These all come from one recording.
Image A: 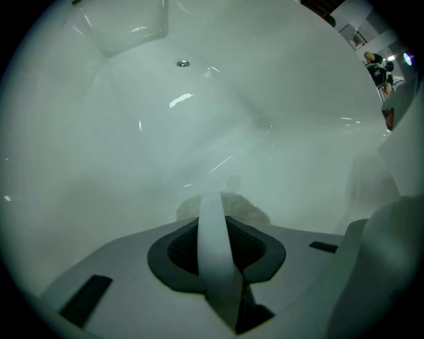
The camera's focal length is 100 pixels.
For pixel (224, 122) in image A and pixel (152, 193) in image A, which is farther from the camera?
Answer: That would be pixel (224, 122) in image A.
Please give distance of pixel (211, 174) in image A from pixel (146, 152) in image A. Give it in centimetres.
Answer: Straight line: 20.0 cm.
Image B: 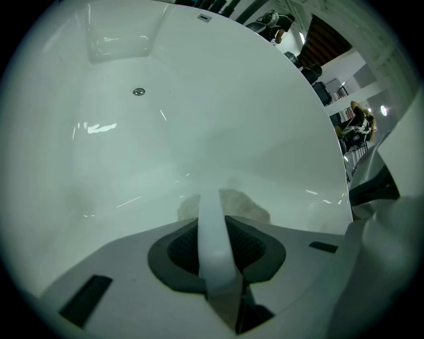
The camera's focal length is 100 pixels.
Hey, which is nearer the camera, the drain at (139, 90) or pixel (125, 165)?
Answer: The closer one is pixel (125, 165).
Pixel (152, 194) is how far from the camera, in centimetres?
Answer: Close to 30.3 cm.
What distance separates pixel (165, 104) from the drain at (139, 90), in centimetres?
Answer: Best guess: 17.0 cm.
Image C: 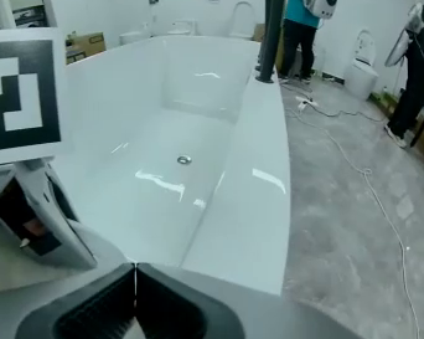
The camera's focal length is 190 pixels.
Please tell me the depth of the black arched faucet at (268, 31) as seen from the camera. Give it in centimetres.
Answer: Around 34.9 cm.
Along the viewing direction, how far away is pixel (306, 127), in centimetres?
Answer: It's roughly 146.9 cm from the lens.
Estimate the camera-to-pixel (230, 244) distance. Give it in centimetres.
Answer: About 14.1 cm.
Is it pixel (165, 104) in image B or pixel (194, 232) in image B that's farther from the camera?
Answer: Farther: pixel (165, 104) in image B
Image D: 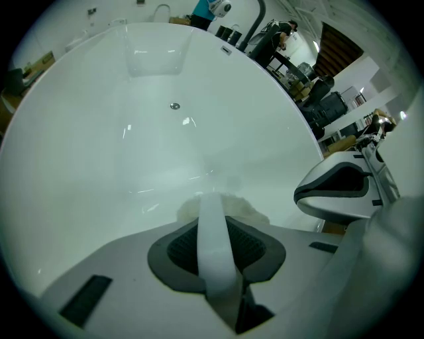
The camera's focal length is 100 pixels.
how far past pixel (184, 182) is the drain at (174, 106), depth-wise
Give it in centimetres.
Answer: Looks like 11.5 cm.
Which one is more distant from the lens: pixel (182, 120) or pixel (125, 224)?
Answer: That's pixel (182, 120).
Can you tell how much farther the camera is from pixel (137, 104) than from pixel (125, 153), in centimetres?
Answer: About 8.5 cm.
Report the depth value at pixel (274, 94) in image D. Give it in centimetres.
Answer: 24.9 cm from the camera.
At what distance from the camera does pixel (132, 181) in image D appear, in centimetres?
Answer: It's roughly 36.5 cm from the lens.
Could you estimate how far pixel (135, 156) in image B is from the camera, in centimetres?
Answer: Looks like 30.5 cm.
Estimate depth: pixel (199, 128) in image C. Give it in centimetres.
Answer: 104.1 cm from the camera.
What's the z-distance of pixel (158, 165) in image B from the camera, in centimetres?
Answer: 33.9 cm from the camera.
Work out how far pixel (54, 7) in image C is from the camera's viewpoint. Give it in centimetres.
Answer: The camera is 157.9 cm from pixel (54, 7) in image C.
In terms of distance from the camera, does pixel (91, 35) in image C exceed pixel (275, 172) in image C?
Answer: yes
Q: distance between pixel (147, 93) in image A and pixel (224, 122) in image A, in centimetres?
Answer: Around 30.4 cm.
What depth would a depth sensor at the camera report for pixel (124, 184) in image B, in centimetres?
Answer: Close to 26.8 cm.
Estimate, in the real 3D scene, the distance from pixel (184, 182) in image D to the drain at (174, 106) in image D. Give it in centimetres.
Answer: I get 49.3 cm.
